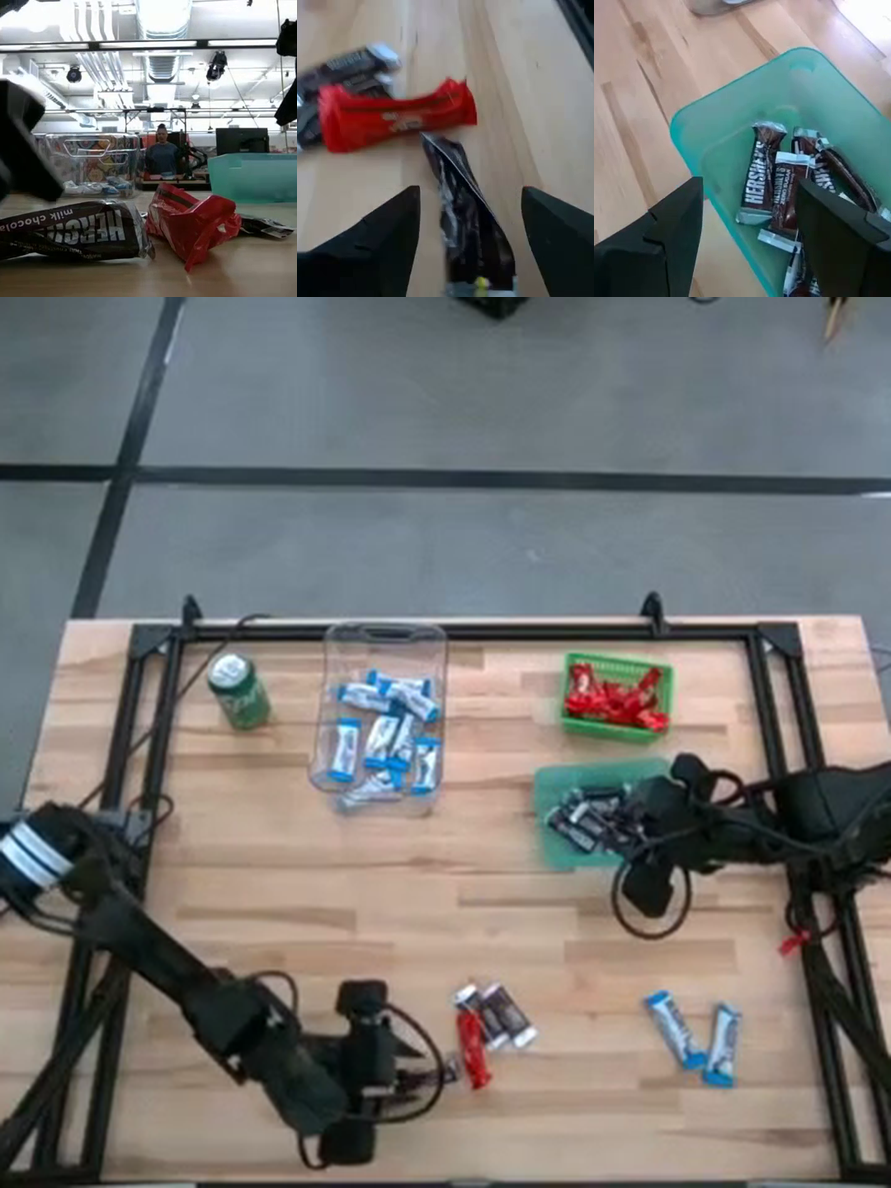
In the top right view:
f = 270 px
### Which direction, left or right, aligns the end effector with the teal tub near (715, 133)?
left

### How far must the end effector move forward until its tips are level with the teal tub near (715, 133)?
13.1 cm

